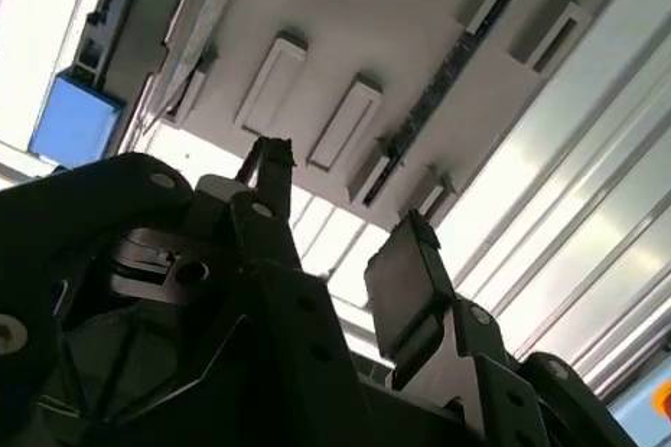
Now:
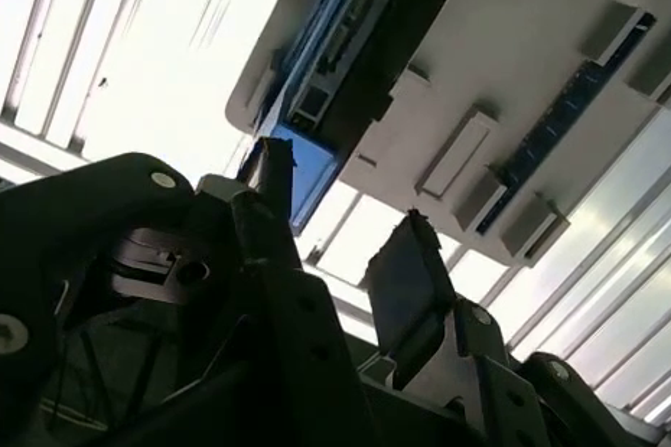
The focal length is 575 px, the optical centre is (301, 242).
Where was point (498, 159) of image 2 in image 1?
[388, 131]
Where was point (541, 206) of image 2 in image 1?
[432, 180]
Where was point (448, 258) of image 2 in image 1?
[349, 233]
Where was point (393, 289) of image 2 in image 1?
on the gripper
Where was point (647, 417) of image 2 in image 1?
hidden
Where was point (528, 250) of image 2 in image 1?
hidden
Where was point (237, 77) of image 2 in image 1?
hidden
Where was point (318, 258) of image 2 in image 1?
hidden
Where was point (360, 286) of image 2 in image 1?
hidden
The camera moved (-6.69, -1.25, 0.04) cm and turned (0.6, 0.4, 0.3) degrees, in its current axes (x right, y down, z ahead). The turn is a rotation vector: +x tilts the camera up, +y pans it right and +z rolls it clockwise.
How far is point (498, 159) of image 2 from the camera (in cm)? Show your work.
Same point in image 1: (388, 131)
Lens distortion: small
Corrected for the turn = (388, 131) rotated by (-0.6, -0.4, -0.3) degrees = (383, 137)
Disparity in x = 383 - 498 = -115 px
Pixels from centre = 383 - 301 = 82 px
Depth = (focal length × move right - pixels from centre × move ahead) / disparity = (575 × (-6.69) - 82 × 0.04) / (-115) = (-3846.75 - 3.28) / (-115) = -3850.03 / (-115) = 33.5 cm
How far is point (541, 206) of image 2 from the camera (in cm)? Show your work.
Same point in image 1: (432, 180)
Lens distortion: small
Corrected for the turn = (432, 180) rotated by (-0.6, -0.4, -0.3) degrees = (427, 186)
Disparity in x = 427 - 541 = -114 px
Pixels from centre = 427 - 301 = 126 px
Depth = (focal length × move right - pixels from centre × move ahead) / disparity = (575 × (-6.69) - 126 × 0.04) / (-114) = (-3846.75 - 5.04) / (-114) = -3851.79 / (-114) = 33.8 cm
